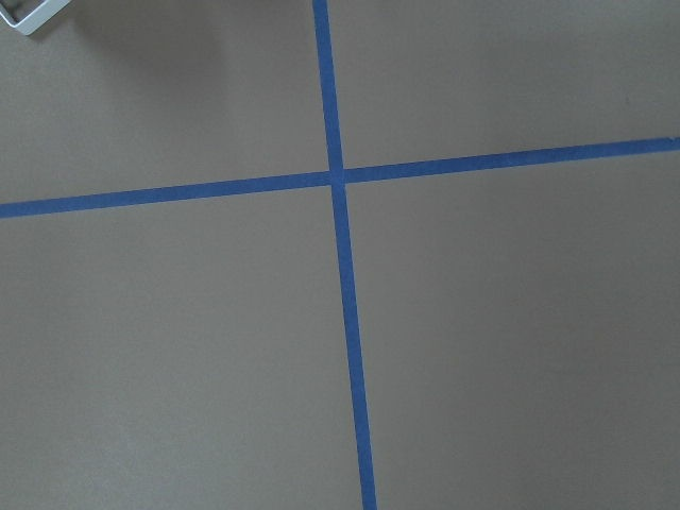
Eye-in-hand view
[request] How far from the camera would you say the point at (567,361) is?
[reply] About 34.9cm
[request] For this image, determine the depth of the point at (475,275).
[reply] About 34.6cm
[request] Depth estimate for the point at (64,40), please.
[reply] About 34.1cm
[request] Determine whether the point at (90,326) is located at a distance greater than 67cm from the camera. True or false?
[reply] False
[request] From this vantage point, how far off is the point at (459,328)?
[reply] About 34.9cm
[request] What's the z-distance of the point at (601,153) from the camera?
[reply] About 34.0cm
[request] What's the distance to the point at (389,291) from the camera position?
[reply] About 34.8cm
